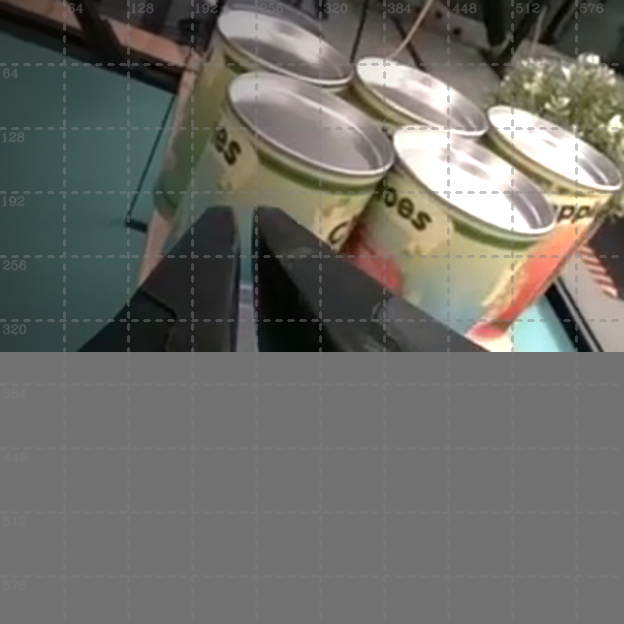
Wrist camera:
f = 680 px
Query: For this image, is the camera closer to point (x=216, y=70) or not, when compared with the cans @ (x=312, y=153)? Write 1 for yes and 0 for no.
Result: 0
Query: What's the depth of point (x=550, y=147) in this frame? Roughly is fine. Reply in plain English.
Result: Depth: 352 millimetres.
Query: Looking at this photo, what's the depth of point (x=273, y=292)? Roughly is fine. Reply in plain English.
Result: About 89 millimetres from the camera.
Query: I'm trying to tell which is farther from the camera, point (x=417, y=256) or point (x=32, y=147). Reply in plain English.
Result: I'd go with point (x=32, y=147).
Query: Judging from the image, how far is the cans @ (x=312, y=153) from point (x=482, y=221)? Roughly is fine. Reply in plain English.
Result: That's roughly 64 millimetres.
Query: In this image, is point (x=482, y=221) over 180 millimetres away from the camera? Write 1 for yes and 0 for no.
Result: 1
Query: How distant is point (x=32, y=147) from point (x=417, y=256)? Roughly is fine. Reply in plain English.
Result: Just about 423 millimetres.
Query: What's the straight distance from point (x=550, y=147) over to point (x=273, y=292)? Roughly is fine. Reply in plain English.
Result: Approximately 289 millimetres.
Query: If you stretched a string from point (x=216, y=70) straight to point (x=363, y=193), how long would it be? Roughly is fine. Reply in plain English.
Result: Around 94 millimetres, point to point.
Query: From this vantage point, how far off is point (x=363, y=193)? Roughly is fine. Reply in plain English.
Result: I'd say 250 millimetres.
